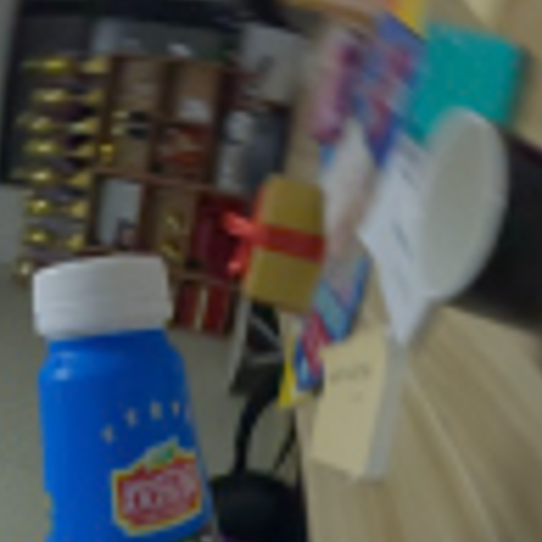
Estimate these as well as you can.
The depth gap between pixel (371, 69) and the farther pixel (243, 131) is 2.44 m.
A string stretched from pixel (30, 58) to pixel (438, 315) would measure 3.53 m.
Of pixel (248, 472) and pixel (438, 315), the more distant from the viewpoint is pixel (248, 472).
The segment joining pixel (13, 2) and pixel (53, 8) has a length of 0.30 m.
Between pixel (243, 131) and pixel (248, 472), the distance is 2.19 m.
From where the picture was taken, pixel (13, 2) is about 2.78 m away.
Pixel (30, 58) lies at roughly 2.98 m from the camera.
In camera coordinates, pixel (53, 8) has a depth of 2.90 m.
